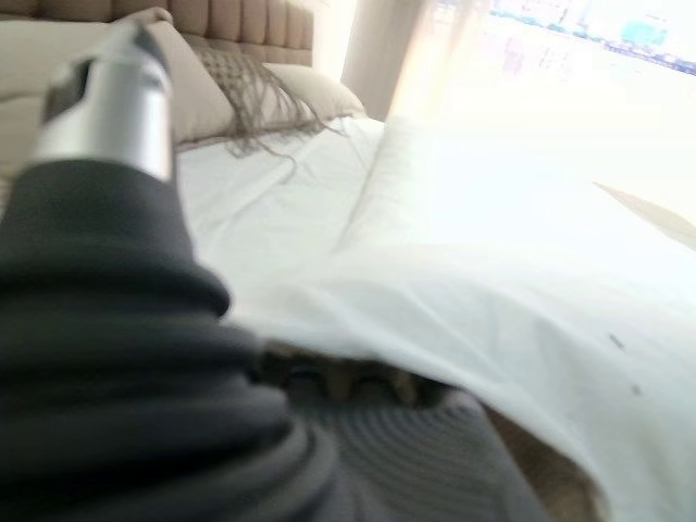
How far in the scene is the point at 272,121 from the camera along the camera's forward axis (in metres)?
0.98

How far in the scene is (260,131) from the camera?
0.95 metres

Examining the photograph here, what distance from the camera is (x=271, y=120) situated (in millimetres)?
971

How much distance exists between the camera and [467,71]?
8.144 ft

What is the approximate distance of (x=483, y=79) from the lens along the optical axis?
2.49 m

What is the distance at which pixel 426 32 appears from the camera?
2360mm

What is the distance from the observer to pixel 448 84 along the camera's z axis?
255.8cm

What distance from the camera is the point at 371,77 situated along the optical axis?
2.59 meters
